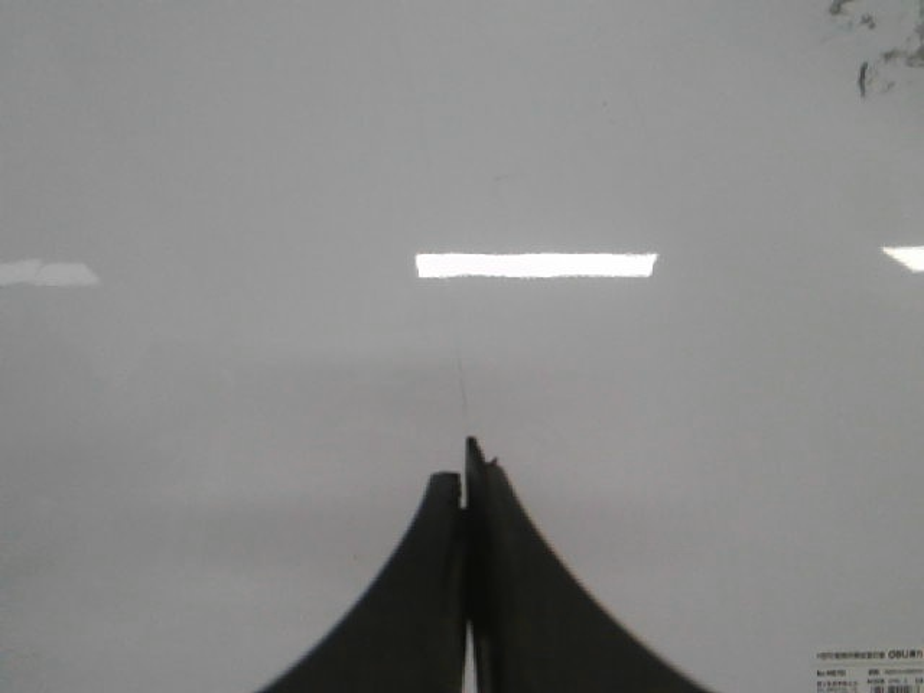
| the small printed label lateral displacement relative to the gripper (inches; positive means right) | 7.0 |
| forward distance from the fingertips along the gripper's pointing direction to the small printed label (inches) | 5.6 |
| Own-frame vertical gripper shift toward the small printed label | down |
